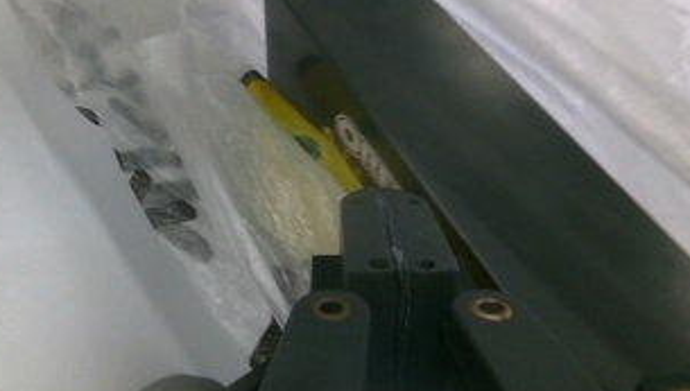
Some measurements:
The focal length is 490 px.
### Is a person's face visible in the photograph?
No, there is no face visible in the photograph.

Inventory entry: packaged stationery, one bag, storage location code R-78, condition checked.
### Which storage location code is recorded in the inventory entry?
R-78

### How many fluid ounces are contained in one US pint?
One US pint contains 16 US fluid ounces.

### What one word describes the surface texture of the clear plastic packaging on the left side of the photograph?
Wrinkled

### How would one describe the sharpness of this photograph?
Somewhat soft and blurry

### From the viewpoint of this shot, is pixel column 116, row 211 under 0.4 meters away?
Yes.

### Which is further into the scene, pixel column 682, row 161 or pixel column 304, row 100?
Pixel column 682, row 161.

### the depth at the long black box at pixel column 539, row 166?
0.131 meters.

